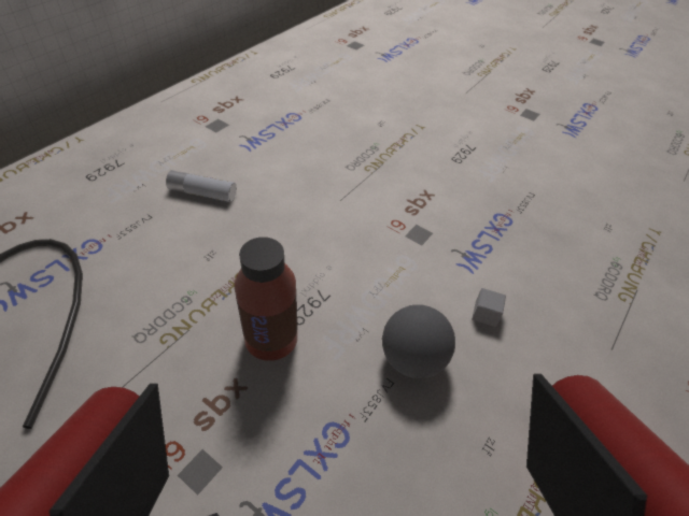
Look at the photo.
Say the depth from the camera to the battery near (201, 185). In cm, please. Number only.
49.7
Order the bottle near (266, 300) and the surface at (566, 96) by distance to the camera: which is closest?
bottle near (266, 300)
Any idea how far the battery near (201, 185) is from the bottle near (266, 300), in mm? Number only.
216
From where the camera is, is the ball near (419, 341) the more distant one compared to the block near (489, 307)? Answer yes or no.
no
